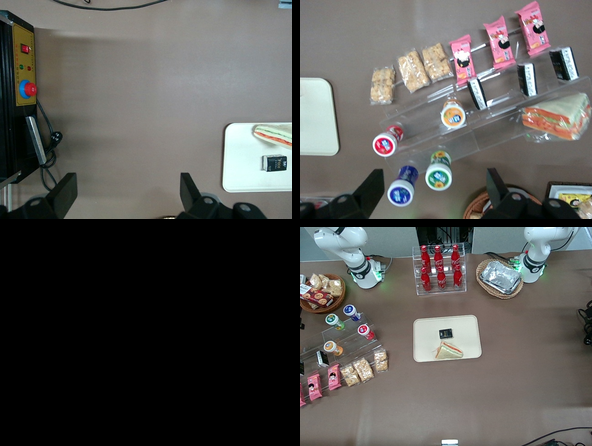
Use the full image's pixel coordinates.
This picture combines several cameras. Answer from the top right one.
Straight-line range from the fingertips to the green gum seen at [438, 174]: 22.1 cm.
